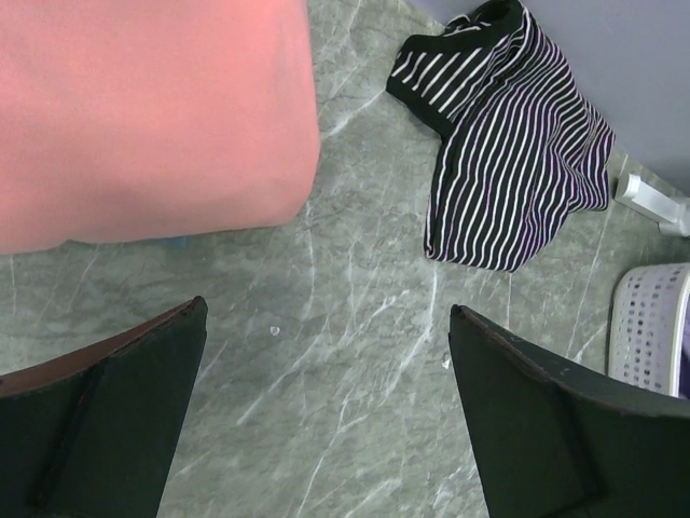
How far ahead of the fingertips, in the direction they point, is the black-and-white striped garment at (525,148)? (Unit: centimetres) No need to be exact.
24
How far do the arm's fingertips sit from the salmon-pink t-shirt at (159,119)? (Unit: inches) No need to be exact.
4
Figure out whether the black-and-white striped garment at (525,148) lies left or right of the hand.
right
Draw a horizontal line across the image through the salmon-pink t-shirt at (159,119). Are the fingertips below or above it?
below
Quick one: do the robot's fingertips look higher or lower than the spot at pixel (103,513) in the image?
higher
